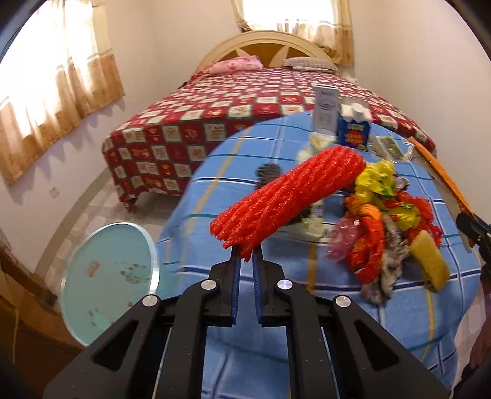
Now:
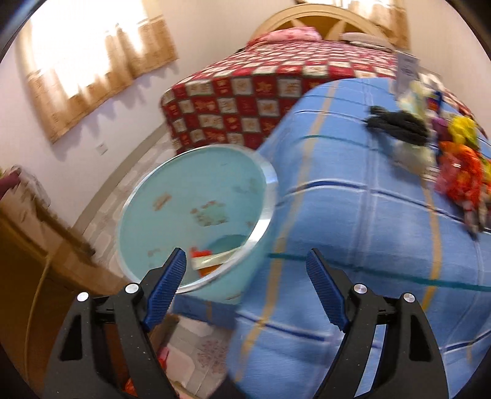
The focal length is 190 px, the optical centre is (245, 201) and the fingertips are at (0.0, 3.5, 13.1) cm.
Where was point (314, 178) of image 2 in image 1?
[186, 263]
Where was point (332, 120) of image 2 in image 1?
[220, 190]
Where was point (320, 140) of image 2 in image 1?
[200, 221]
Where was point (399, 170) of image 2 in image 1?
[282, 242]
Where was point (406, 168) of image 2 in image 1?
[291, 239]
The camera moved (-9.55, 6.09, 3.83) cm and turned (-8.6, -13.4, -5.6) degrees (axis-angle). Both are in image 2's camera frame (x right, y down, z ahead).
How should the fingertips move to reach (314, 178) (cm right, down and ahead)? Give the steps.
Match in image 1: (186, 263)
Lens distortion: too large to triangulate
Depth ≈ 19.1 cm
Right of the camera ≈ 7.2 cm
Down from the camera ≈ -2.4 cm
Offset = (right, down, depth) − fingertips = (7.2, -2.4, 19.1) − (0.0, 3.5, 13.1) = (7.2, -5.9, 6.0) cm
Is that point where the fingertips would close? no
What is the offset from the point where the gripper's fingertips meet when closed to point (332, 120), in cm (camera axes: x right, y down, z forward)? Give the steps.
Match in image 1: (220, 190)
Lens distortion: too large to triangulate
Depth ≈ 24.5 cm
Right of the camera ≈ 13.0 cm
Down from the camera ≈ -12.3 cm
Offset = (right, down, depth) − fingertips = (13.0, -12.3, 24.5) − (0.0, 3.5, 13.1) = (13.0, -15.8, 11.4) cm
Is that point where the fingertips would close? no
